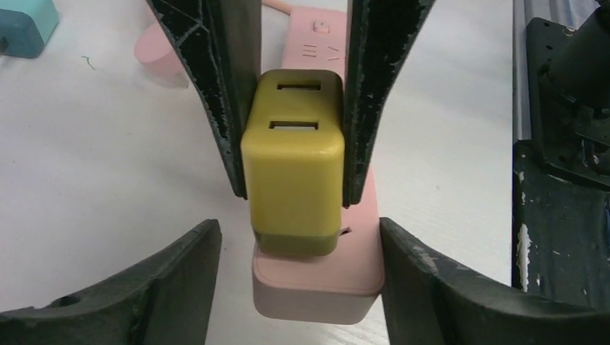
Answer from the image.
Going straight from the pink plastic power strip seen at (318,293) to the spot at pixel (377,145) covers 16 centimeters.
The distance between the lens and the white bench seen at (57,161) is 22 centimeters.
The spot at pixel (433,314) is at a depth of 8 centimeters.
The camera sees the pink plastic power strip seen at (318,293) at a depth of 11 centimeters.
